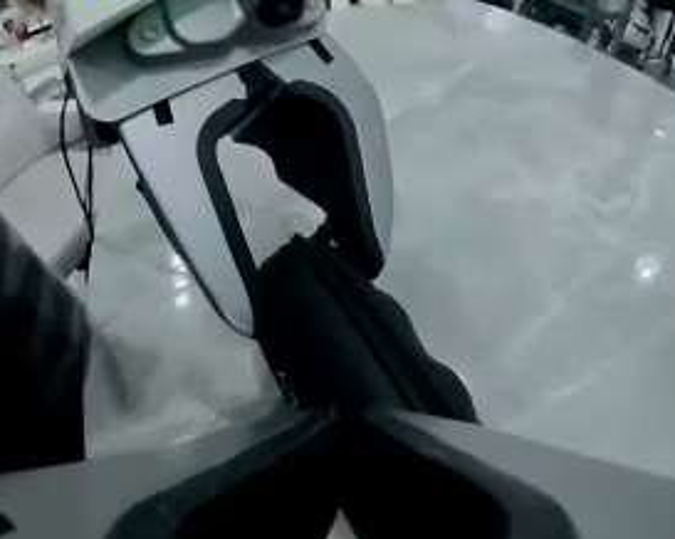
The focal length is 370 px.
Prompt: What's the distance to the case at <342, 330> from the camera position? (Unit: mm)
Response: 128 mm

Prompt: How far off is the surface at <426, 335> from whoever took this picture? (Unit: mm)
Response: 201 mm

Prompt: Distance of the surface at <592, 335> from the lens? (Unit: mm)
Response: 188 mm

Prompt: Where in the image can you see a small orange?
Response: I don't see a small orange.

